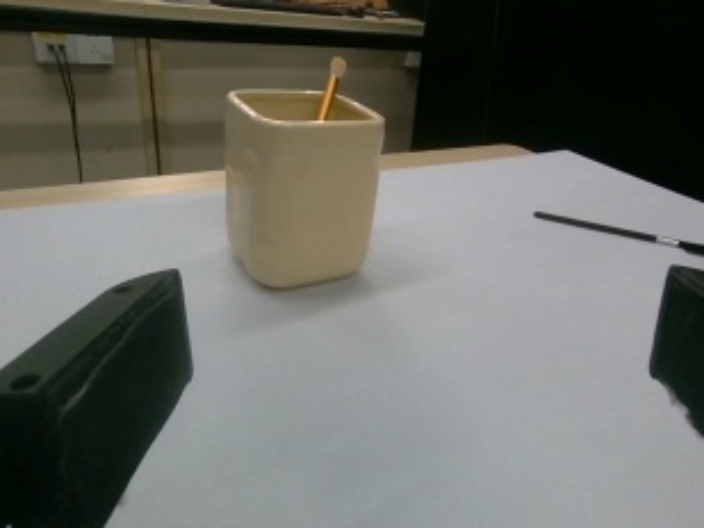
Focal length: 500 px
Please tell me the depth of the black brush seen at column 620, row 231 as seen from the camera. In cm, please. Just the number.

46.9

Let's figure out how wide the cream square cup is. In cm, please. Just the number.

9.6

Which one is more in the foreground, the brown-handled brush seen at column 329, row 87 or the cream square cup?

cream square cup

